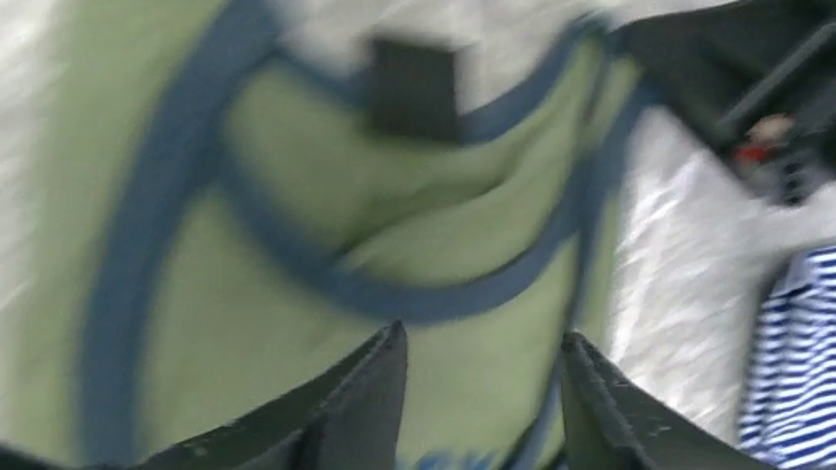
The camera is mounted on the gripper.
Is the separation between the fabric @ column 232, row 232 and the tool tip below 0.071 m? Yes or no? no
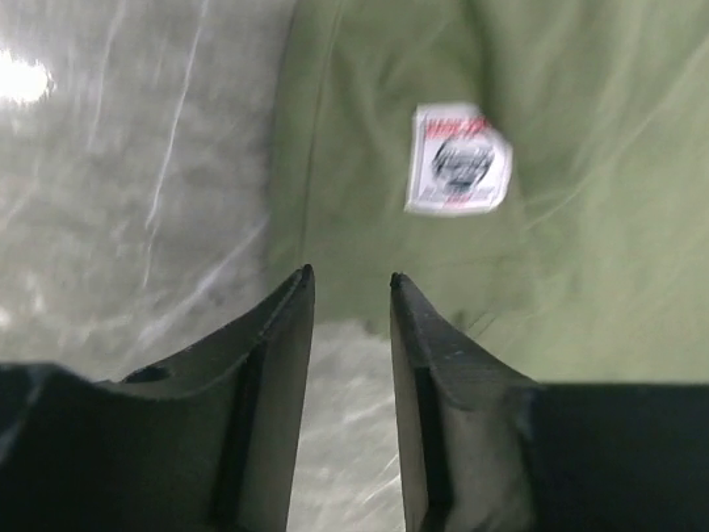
Is the separation between the olive cloth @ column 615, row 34 and the tool tip below 0.07 m? Yes or no? no
